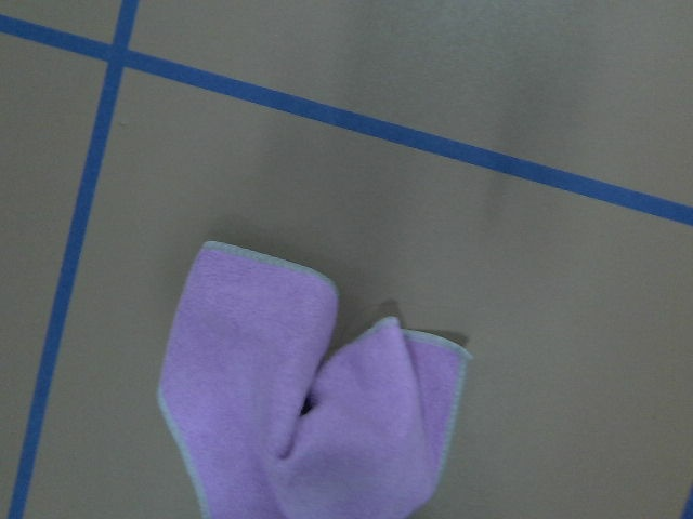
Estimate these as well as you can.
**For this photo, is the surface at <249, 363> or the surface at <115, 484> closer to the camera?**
the surface at <249, 363>

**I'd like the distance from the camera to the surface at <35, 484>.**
325mm

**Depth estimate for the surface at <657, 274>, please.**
283mm

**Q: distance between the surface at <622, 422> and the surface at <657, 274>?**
89mm

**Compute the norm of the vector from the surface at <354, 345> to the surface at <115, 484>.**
184mm

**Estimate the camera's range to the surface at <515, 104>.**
280mm

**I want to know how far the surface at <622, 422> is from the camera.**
293mm

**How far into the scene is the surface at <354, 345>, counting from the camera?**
286mm

